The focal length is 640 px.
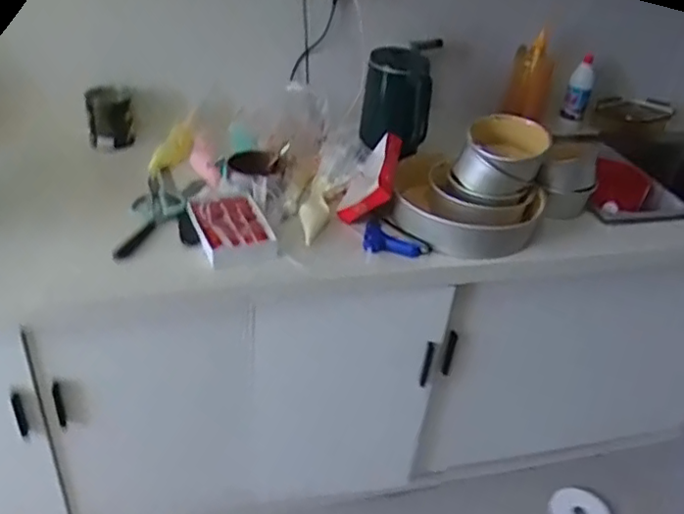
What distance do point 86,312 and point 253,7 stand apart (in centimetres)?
78.5

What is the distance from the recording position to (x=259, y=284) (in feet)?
4.059

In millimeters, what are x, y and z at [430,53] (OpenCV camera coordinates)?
(217, -498, 1574)

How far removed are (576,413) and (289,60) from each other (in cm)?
118.8

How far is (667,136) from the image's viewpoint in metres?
1.933

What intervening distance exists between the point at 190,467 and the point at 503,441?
0.828m

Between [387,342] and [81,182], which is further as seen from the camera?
[81,182]

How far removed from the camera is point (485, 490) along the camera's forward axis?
5.949 ft

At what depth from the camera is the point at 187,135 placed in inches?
56.49

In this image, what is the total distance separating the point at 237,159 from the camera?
4.309 ft

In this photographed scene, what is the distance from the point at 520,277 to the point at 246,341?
0.584 m

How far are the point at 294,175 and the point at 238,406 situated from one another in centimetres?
53.5

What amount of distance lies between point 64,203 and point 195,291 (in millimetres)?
640

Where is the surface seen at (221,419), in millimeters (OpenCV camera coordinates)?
(-274, 370, 1467)

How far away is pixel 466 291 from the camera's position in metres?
1.311

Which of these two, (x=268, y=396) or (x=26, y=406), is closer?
(x=26, y=406)

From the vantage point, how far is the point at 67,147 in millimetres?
1636

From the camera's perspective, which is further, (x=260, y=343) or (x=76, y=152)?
(x=76, y=152)

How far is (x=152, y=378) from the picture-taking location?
138.7 centimetres

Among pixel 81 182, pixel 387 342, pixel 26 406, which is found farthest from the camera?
pixel 81 182

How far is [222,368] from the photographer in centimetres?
139.1

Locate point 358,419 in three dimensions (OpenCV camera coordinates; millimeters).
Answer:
(38, 379, 1503)

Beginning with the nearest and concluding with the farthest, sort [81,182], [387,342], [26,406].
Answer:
[26,406]
[387,342]
[81,182]
